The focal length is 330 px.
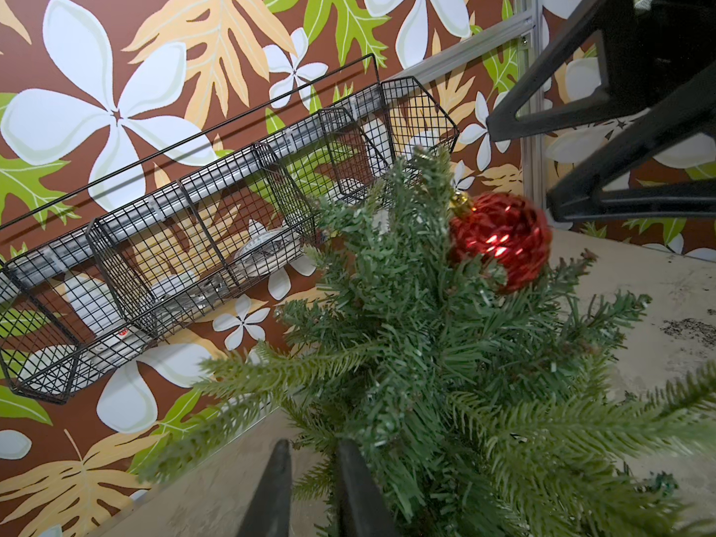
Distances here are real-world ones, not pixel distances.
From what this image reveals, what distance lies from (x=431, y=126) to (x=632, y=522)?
61.0 cm

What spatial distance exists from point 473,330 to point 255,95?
42.2 cm

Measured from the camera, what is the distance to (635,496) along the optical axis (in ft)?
0.435

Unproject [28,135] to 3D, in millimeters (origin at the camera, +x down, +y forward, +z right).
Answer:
(-143, 331, -376)

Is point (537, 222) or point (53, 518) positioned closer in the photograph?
point (537, 222)

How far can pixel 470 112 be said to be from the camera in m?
0.690

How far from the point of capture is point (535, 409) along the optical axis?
17.2cm

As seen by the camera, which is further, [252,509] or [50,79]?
[50,79]

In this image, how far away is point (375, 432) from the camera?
12.3cm

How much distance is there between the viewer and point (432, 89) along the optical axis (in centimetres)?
62.2

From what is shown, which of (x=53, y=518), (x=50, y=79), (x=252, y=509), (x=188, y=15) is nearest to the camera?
(x=252, y=509)

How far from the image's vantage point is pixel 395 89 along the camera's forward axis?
0.552 m

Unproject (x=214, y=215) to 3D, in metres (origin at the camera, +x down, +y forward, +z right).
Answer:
(-0.074, 0.473, -0.217)

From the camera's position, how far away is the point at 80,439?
45.7 cm

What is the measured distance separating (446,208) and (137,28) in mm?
423

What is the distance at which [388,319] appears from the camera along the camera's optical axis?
16.9 cm

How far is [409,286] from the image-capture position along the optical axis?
17.5 centimetres

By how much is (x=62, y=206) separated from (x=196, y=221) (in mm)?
159

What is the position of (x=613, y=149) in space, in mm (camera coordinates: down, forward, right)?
(-38, 128, 87)

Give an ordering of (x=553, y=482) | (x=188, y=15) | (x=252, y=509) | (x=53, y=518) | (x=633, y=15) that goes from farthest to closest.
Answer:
(x=53, y=518) > (x=188, y=15) > (x=633, y=15) > (x=553, y=482) > (x=252, y=509)

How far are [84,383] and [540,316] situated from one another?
457mm

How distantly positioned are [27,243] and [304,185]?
14.89 inches

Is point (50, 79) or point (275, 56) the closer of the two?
point (50, 79)
